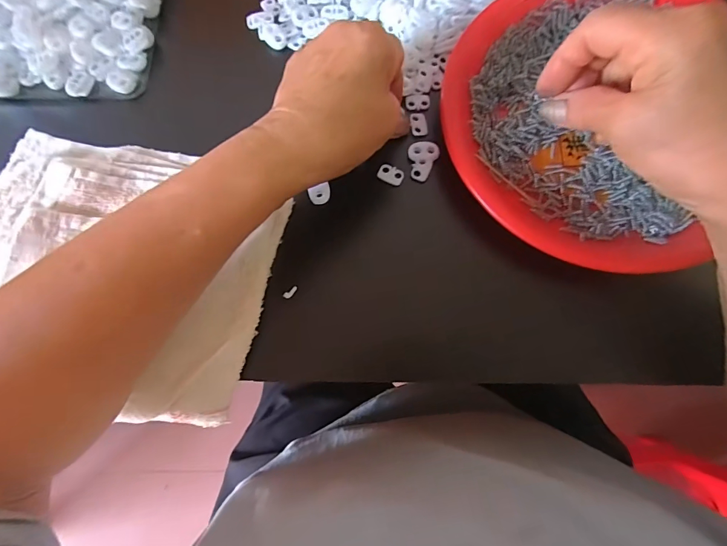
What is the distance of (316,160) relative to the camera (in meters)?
0.217

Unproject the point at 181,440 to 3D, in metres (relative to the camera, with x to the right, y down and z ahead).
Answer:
(-0.476, 0.438, 1.049)

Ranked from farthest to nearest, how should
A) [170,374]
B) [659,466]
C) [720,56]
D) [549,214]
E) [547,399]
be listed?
[659,466], [547,399], [549,214], [170,374], [720,56]

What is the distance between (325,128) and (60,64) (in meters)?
0.259

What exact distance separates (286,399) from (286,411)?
0.012 metres

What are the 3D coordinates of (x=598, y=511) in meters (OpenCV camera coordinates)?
(0.118, 0.120, 0.202)

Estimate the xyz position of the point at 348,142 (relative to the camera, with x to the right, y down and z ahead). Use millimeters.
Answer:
(-9, -73, 224)

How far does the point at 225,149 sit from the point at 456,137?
0.155 meters

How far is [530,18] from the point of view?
1.007 ft

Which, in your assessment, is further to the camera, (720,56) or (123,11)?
(123,11)

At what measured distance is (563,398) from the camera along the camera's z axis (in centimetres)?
46.5

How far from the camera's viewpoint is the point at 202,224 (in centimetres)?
19.5

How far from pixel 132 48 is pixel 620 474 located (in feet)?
1.545

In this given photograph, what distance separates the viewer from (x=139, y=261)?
0.186m

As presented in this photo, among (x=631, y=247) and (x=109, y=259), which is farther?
(x=631, y=247)

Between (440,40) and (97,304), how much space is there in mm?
299

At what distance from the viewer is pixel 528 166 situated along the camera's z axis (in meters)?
0.289

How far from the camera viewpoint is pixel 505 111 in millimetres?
301

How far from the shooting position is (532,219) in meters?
0.273

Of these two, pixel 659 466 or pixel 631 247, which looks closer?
pixel 631 247

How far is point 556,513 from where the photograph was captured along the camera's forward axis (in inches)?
7.80

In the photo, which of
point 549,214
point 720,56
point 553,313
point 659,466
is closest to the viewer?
point 720,56

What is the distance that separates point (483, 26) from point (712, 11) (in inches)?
6.01
